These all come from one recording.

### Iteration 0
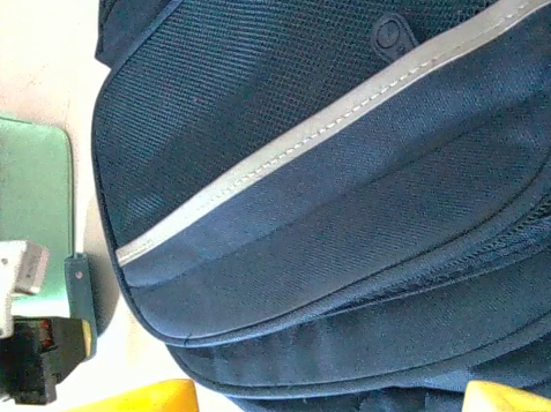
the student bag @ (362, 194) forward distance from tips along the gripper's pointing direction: 71 millimeters

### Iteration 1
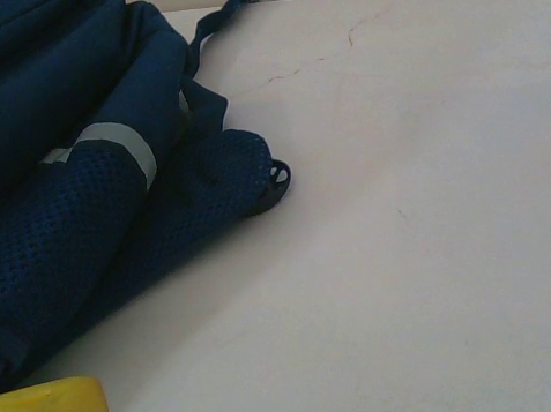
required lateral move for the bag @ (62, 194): Left
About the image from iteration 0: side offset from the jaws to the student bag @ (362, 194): Right by 10 millimeters
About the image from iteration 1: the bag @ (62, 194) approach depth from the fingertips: 80 millimeters
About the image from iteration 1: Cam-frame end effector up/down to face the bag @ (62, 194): Up
